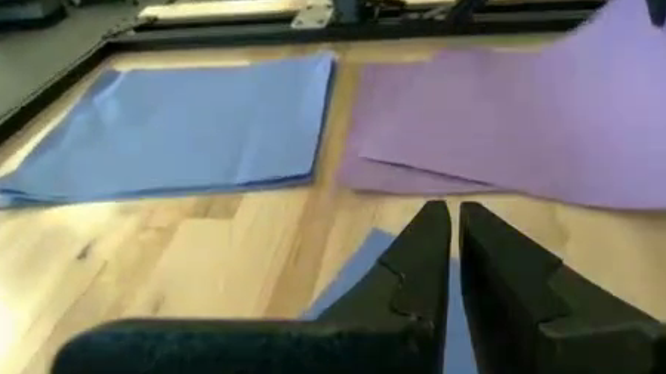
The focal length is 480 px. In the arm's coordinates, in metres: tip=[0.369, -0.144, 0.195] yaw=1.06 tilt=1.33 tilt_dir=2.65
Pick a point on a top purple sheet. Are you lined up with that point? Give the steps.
Top purple sheet: at (563, 113)
Where the gripper would land if lowered straight down: below the image
Error right in the image ≈ 0.137 m
Error up in the image ≈ 0.334 m
Image right, in the arm's axes = (cos(yaw), sin(yaw)) = (cos(1.06), sin(1.06)) = (0.489, 0.872)
Image up, in the arm's axes = (-sin(yaw), cos(yaw)) = (-0.872, 0.489)
Move = error right · image right + error up · image up = 0.137 · (0.489, 0.872) + 0.334 · (-0.872, 0.489) = (-0.224, 0.283) m
New position = tip + move = (0.369, -0.144) + (-0.224, 0.283) = (0.145, 0.139) m
Length of the move = √((-0.224)² + 0.283²) = 0.361 m
Lined up (within 0.02 m)? 0.361 ≥ 0.02, so no
